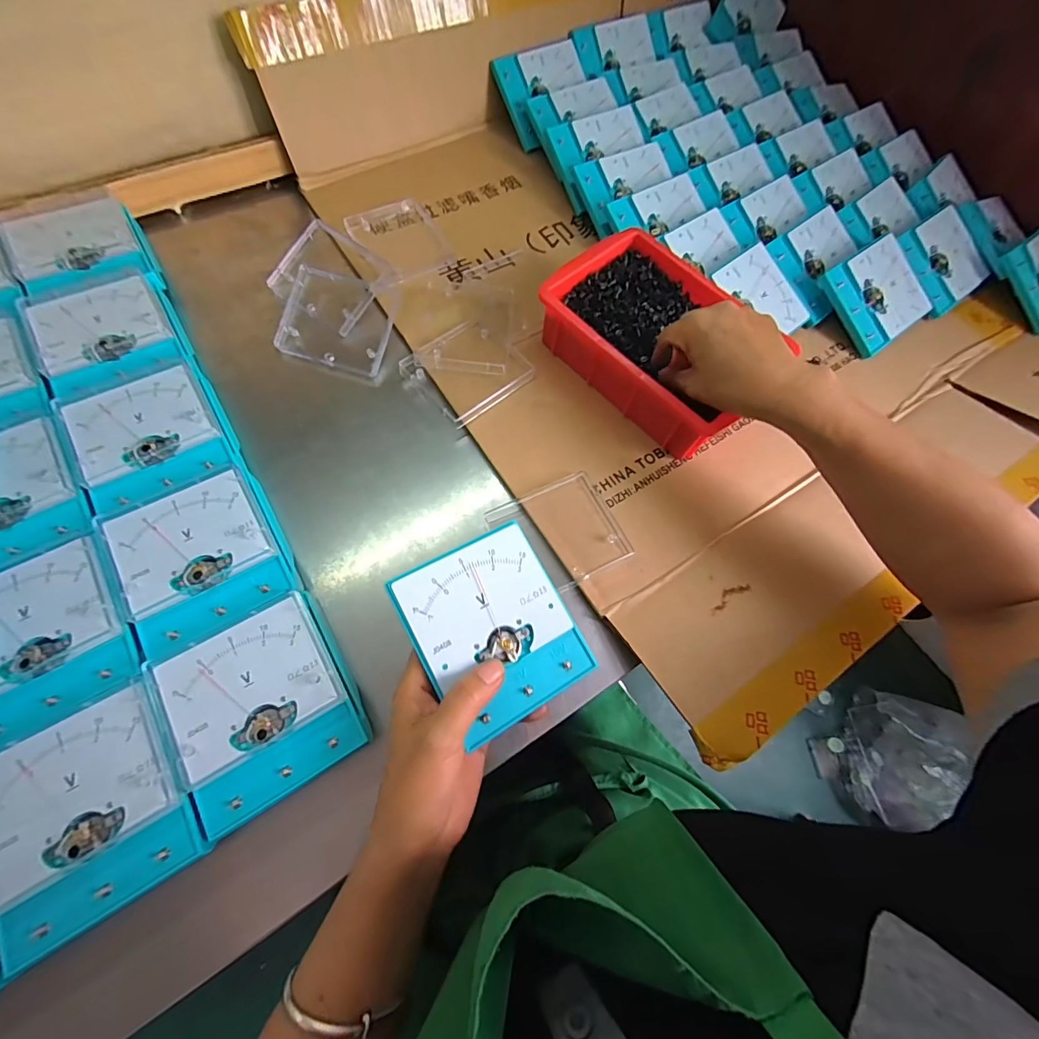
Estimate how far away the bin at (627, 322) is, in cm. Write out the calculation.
Endpoints: (561, 267), (736, 420)
Real span ≈ 21.3 cm
Apparent span = √((736 − 561)² + (420 − 267)²) = 232 px
Focal length ≈ 440 px
Distance from the camera = focal length × real span ÷ apparent span = 440 × 21.3 ÷ 232 = 40.4 cm
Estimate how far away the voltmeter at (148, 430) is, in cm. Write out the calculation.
Endpoints: (76, 465), (225, 413)
Real span ≈ 12.8 cm
Apparent span = √((225 − 76)² + (465 − 413)²) = 158 px
Distance from the camera = focal length × real span ÷ apparent span = 440 × 12.8 ÷ 158 = 35.6 cm
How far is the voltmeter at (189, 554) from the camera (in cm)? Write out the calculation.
Endpoints: (122, 594), (280, 527)
Real span ≈ 12.8 cm
Apparent span = √((280 − 122)² + (594 − 527)²) = 172 px
Distance from the camera = focal length × real span ÷ apparent span = 440 × 12.8 ÷ 172 = 32.7 cm
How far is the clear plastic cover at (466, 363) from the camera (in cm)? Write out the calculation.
Endpoints: (429, 399), (509, 343)
Real span ≈ 9.1 cm
Apparent span = √((509 − 429)² + (399 − 343)²) = 98 px
Distance from the camera = focal length × real span ÷ apparent span = 440 × 9.1 ÷ 98 = 40.9 cm
